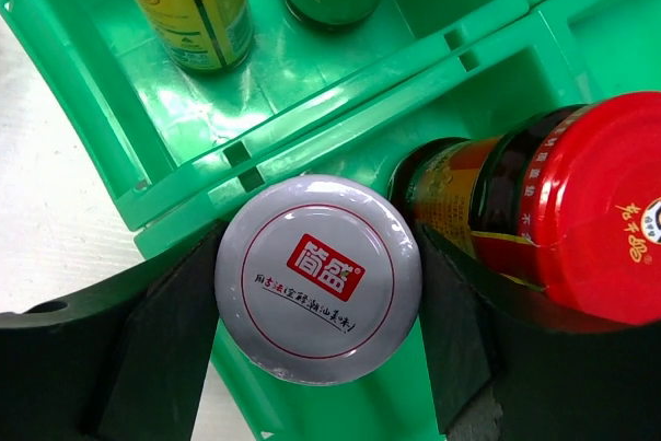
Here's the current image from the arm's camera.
- left or right of the jaws: the red-lidded jar
- right
- Should the end effector go left or right so it's aligned with the green tray near (x=165, y=134)?
- left
- how far do I still have to push forward to be even with the green tray near (x=165, y=134)
Answer in centimetres.
- 7.2 centimetres
